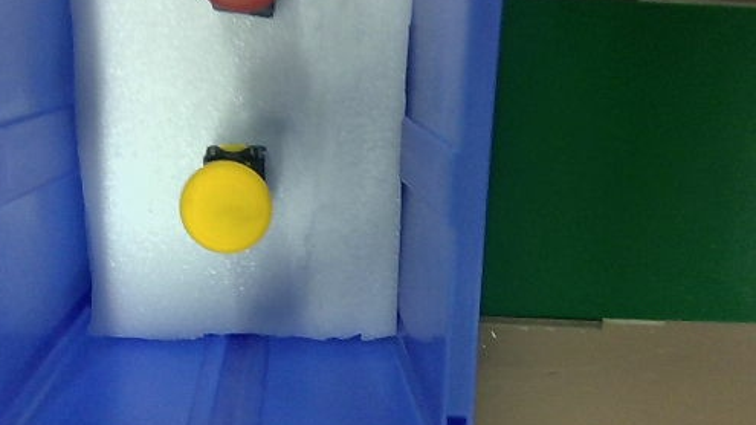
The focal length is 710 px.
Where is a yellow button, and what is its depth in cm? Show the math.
Location: (226, 205)
Edges: (226, 161), (226, 253)
Apparent size = 253 - 161 = 92 px
Real size ≈ 3.8 cm
Depth = focal length × real size / apparent size = 710 × 3.8 / 92 = 29.3 cm
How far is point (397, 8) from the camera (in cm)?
35.0
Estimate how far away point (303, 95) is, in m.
0.358
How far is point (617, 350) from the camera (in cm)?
42.6
